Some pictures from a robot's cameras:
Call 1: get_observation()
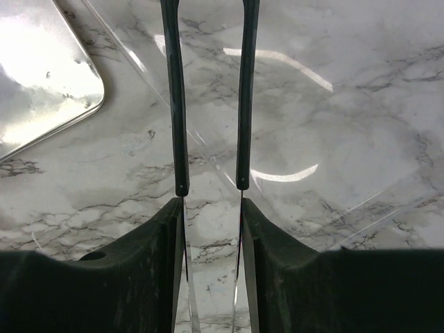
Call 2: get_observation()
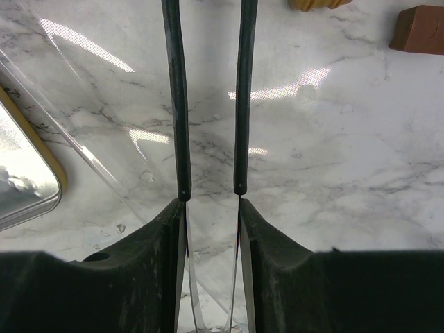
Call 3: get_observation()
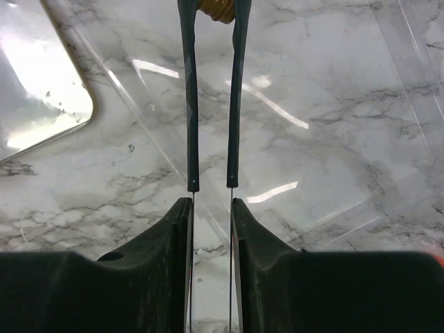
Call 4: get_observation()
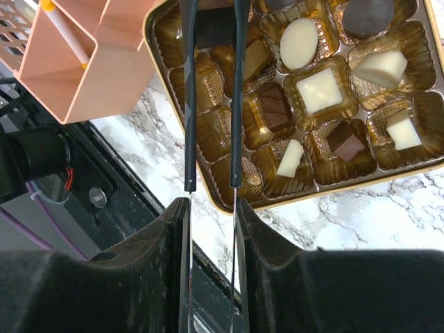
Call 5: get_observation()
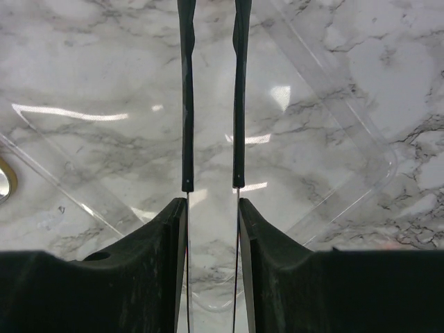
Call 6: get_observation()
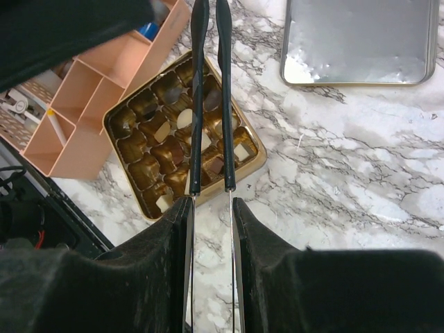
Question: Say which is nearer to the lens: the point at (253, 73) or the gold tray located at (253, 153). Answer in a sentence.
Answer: Of the point at (253, 73) and the gold tray located at (253, 153), the one in front from the camera's view is the gold tray located at (253, 153).

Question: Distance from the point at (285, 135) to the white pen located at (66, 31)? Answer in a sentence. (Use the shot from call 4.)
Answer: Going straight from the white pen located at (66, 31) to the point at (285, 135) covers 8.2 inches.

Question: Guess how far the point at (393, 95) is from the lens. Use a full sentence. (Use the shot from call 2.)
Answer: The distance between the camera and the point at (393, 95) comes out to 6.4 inches.

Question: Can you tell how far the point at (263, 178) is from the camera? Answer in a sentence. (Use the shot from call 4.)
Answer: The point at (263, 178) lies at roughly 9.1 inches from the camera.

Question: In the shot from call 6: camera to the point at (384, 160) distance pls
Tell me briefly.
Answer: The scene depth at the point at (384, 160) is 13.3 inches.

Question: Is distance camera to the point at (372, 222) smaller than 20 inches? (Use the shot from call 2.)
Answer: yes

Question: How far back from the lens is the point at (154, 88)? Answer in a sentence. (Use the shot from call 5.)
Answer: In camera coordinates, the point at (154, 88) has a depth of 9.4 inches.

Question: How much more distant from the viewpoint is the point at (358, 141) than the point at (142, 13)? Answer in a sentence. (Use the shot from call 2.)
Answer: The point at (358, 141) sits deeper in the scene than the point at (142, 13), by 1.5 inches.

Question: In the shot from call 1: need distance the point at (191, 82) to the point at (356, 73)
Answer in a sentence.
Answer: Measured in 3D, the distance from the point at (191, 82) to the point at (356, 73) is 5.3 inches.

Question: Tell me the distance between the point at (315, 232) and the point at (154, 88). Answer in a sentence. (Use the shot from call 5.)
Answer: The distance of the point at (315, 232) from the point at (154, 88) is about 8.5 inches.

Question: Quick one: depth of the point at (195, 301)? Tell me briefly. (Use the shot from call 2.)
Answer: The depth of the point at (195, 301) is 8.9 inches.

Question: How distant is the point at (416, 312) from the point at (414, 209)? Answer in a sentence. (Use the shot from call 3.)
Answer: Measured in 3D, the distance from the point at (414, 209) to the point at (416, 312) is 12.5 inches.

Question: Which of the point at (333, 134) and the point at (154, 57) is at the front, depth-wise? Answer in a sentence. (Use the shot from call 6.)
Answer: Measured from the camera, the closer of the point at (333, 134) and the point at (154, 57) is the point at (333, 134).

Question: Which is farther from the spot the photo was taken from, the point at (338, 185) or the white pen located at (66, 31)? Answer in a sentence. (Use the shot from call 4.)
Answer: As for the point at (338, 185) and the white pen located at (66, 31), the farther away is the white pen located at (66, 31).

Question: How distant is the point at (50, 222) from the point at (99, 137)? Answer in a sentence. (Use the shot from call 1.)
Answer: The vector from the point at (99, 137) to the point at (50, 222) has a length of 4.0 inches.

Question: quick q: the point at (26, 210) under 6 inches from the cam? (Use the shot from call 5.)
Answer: no

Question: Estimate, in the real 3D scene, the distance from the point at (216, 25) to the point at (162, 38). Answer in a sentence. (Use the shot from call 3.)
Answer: Measured point to point, the point at (216, 25) and the point at (162, 38) are 1.9 inches apart.

